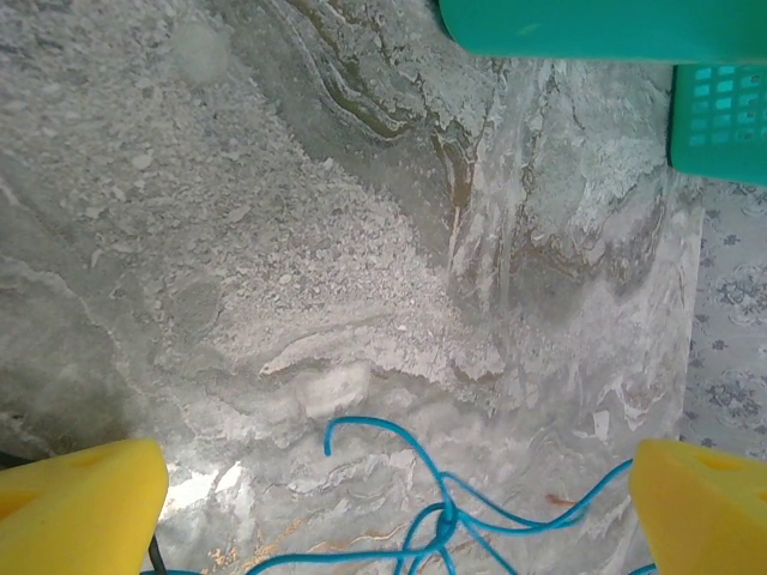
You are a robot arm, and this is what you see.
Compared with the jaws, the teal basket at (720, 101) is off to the right.
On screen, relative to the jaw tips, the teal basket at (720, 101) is higher.
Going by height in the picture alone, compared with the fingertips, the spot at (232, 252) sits higher.
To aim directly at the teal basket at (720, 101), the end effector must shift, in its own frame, up.
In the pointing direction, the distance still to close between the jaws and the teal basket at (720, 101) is 25.7 centimetres.
